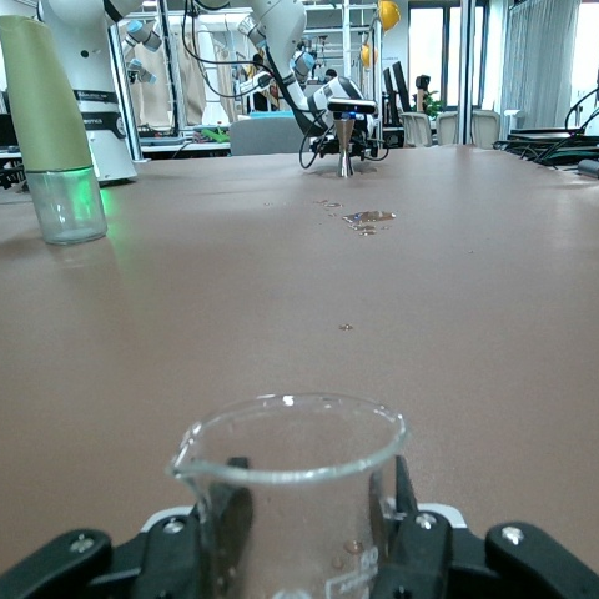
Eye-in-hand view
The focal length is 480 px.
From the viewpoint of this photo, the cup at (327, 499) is thirteen centimetres away.
